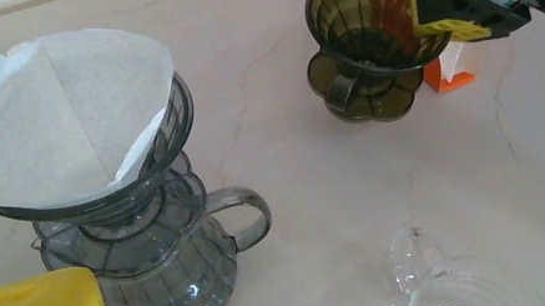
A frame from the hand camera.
> If the gripper slid straight sideways into the grey dripper @ <175, 116>, which side of the grey dripper @ <175, 116>, as the camera sees it, would take the hit, left or right?
Right.
> A bar sliding in from the left side of the image would reach which one last, the filter packet @ <455, 66> or the grey dripper @ <175, 116>?
The filter packet.
> Would the left arm have the shorter reach to the filter packet @ <455, 66>, if arms stood at the photo's left and right edges?
No.
> If someone said the filter packet @ <455, 66> is farther from the camera than the grey dripper @ <175, 116>, would they be right or wrong?
Right.
